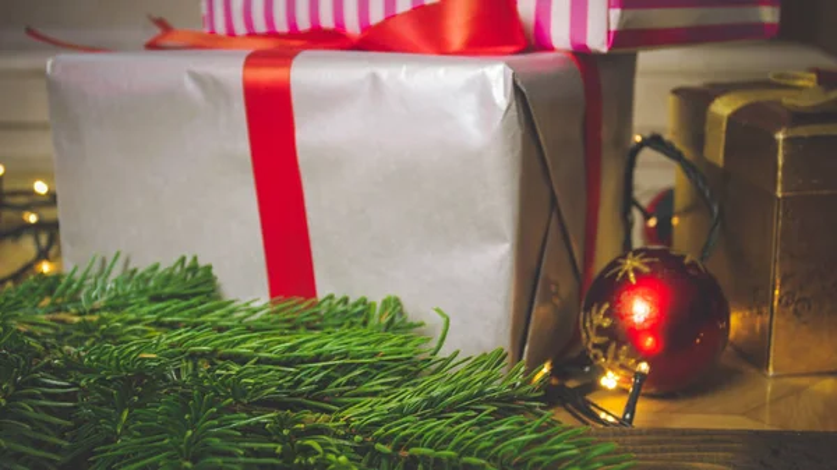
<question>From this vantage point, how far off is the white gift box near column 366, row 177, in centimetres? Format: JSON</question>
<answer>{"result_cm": 55.5}</answer>
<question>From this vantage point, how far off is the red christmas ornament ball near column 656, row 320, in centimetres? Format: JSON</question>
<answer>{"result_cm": 54.8}</answer>
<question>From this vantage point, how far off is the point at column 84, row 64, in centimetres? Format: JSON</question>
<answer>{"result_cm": 60.0}</answer>
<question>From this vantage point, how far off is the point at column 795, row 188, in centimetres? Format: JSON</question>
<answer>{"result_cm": 56.6}</answer>
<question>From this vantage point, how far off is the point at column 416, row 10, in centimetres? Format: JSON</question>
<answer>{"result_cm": 57.6}</answer>
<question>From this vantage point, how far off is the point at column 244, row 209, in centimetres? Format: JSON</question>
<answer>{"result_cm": 58.2}</answer>
